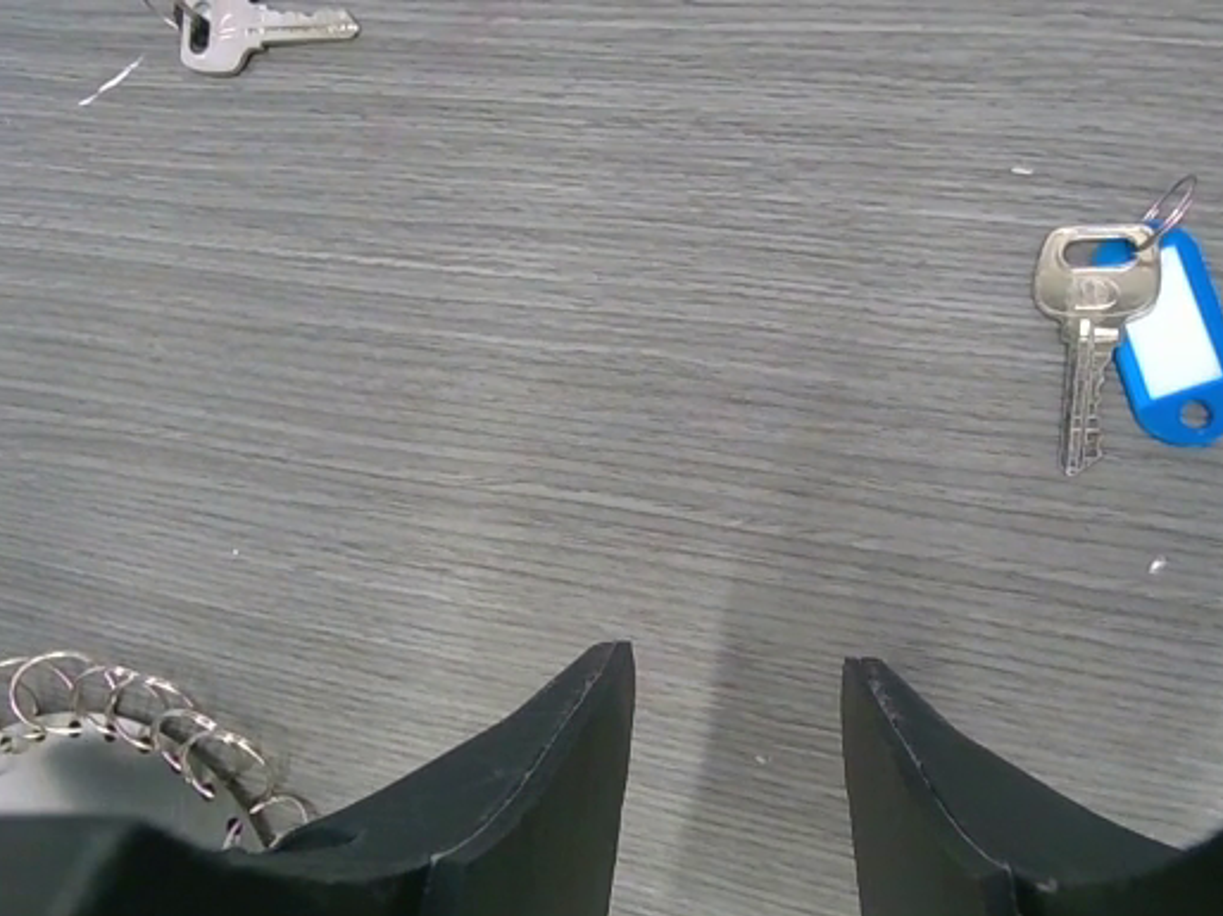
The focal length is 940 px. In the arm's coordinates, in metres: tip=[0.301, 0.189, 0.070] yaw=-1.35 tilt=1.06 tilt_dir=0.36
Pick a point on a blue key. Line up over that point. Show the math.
Blue key: at (1176, 358)
Going straight down, the gripper lands at: (795, 693)
Offset right in the image ≈ 0.080 m
Offset up in the image ≈ 0.067 m
Image right, in the arm's axes = (cos(yaw), sin(yaw)) = (cos(-1.35), sin(-1.35)) = (0.219, -0.976)
Image up, in the arm's axes = (-sin(yaw), cos(yaw)) = (0.976, 0.219)
Move = offset right · image right + offset up · image up = 0.080 · (0.219, -0.976) + 0.067 · (0.976, 0.219) = (0.083, -0.063) m
Target = tip + move = (0.301, 0.189) + (0.083, -0.063) = (0.384, 0.126) m
Length of the move = √(0.083² + (-0.063)²) = 0.104 m
Already lined up (within 0.02 m)? 0.104 ≥ 0.02, so no
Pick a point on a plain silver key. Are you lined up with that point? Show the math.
Plain silver key: at (1090, 298)
Going straight down, the gripper lands at: (795, 693)
Offset right in the image ≈ 0.064 m
Offset up in the image ≈ 0.082 m
Image right, in the arm's axes = (cos(yaw), sin(yaw)) = (cos(-1.35), sin(-1.35)) = (0.219, -0.976)
Image up, in the arm's axes = (-sin(yaw), cos(yaw)) = (0.976, 0.219)
Move = offset right · image right + offset up · image up = 0.064 · (0.219, -0.976) + 0.082 · (0.976, 0.219) = (0.094, -0.045) m
Target = tip + move = (0.301, 0.189) + (0.094, -0.045) = (0.395, 0.144) m
Length of the move = √(0.094² + (-0.045)²) = 0.104 m
Lined up (within 0.02 m)? 0.104 ≥ 0.02, so no
